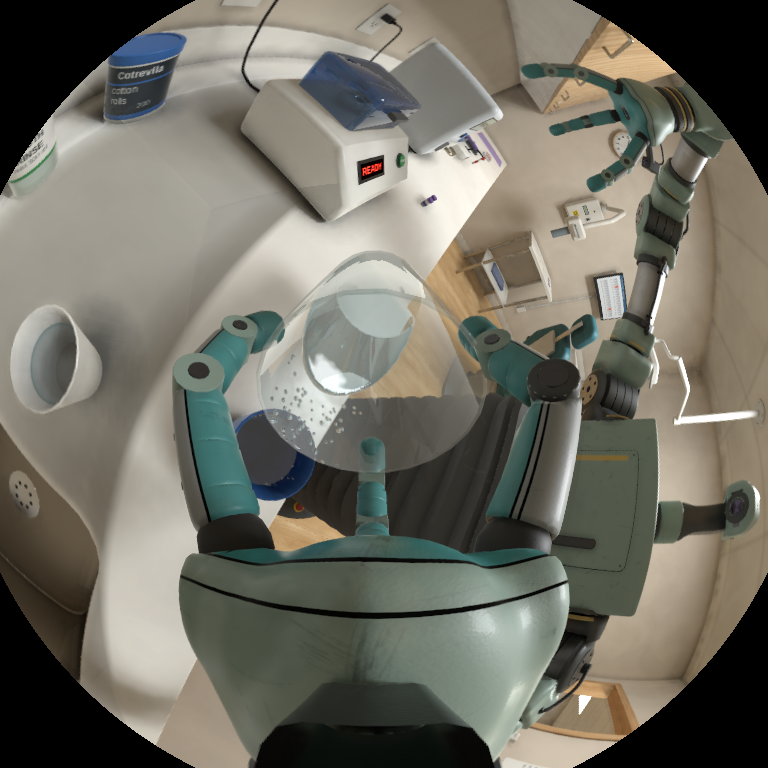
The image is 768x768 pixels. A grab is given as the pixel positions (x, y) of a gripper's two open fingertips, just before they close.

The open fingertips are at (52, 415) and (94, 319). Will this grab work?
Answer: Yes

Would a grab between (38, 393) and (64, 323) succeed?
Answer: No

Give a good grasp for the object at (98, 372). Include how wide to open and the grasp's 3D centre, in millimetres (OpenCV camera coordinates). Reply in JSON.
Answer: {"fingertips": [[63, 424], [87, 313]], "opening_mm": 88, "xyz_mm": [-238, -12, 89]}

